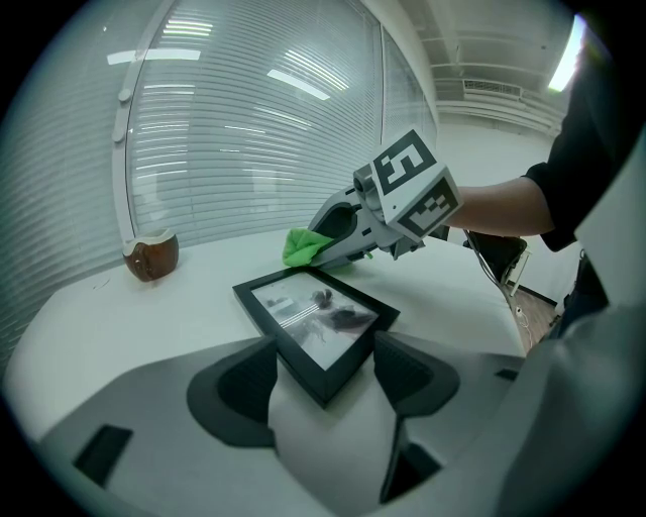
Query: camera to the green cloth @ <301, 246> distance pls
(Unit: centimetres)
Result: 19.8 centimetres
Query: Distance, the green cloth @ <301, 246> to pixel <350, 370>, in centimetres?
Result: 15.0 centimetres
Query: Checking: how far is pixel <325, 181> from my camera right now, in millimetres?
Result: 590 millimetres
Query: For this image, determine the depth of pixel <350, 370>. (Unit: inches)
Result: 3.6 inches
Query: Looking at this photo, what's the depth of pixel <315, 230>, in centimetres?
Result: 21.6 centimetres
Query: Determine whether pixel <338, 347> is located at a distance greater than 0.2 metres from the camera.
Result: No
